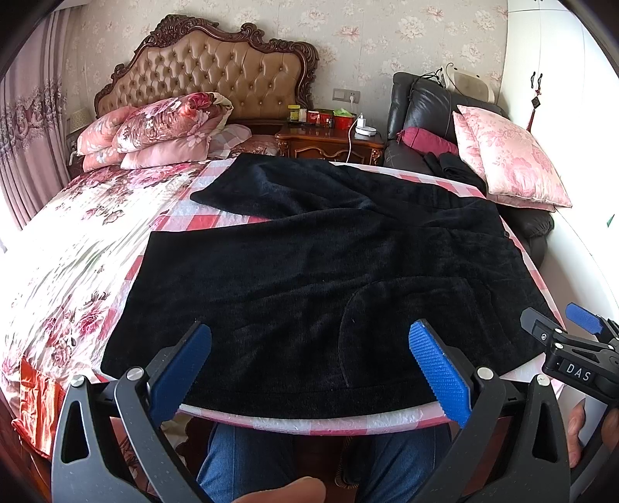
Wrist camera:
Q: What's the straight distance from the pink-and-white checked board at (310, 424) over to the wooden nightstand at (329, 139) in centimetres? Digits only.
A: 121.8
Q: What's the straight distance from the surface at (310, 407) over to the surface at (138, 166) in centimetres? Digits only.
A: 154.1
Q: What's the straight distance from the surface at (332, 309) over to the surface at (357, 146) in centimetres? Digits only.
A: 109.1
